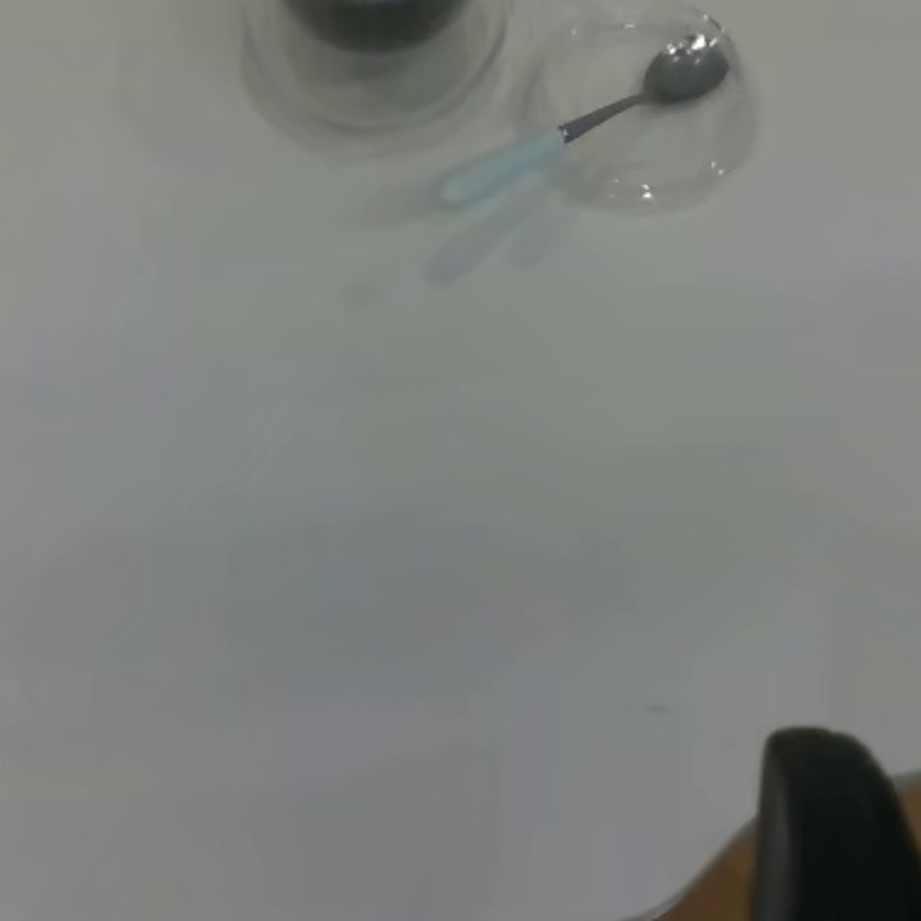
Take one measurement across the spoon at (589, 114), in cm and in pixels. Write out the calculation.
Actual span ≈ 11.8 cm
Opposite edges: (442, 183), (723, 52)
Span in pixels = √((723 − 442)² + (183 − 52)²) = 310 px
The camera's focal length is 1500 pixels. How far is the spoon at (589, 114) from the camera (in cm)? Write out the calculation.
Distance = focal length × actual span / span in pixels = 1500 × 11.8 / 310 = 57.1 cm
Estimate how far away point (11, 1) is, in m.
0.601
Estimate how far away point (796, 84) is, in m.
0.582
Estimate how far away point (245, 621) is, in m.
0.494
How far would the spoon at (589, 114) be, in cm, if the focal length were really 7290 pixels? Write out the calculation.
Distance = focal length × actual span / span in pixels = 7290 × 11.8 / 310 = 277.5 cm
